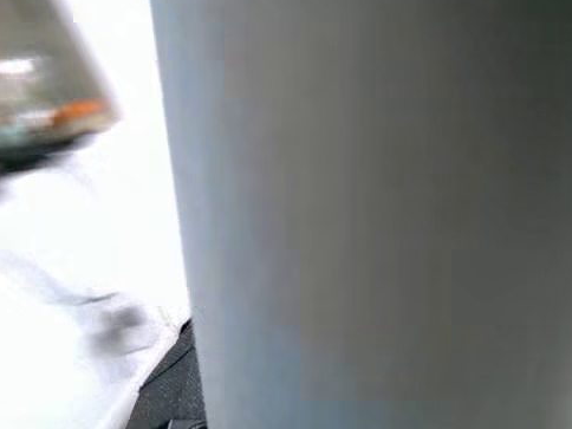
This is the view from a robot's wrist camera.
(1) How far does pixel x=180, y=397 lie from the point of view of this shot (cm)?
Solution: 6.8 cm
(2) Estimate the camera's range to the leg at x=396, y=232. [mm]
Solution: 43 mm
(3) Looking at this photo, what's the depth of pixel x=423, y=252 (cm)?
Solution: 4.3 cm
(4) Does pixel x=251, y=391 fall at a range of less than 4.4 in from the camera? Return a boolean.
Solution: true
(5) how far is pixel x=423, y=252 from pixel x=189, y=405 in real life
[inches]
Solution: 1.7 in
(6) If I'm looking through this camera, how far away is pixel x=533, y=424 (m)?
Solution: 0.050 m
